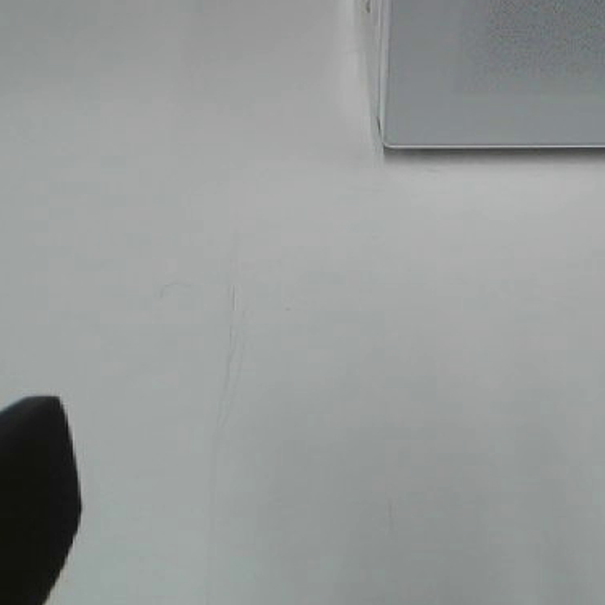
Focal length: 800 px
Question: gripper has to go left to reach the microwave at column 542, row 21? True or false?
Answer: False.

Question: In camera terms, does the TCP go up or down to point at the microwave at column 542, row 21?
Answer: Up.

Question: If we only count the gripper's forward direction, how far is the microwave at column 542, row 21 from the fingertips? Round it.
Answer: Approximately 14 inches.

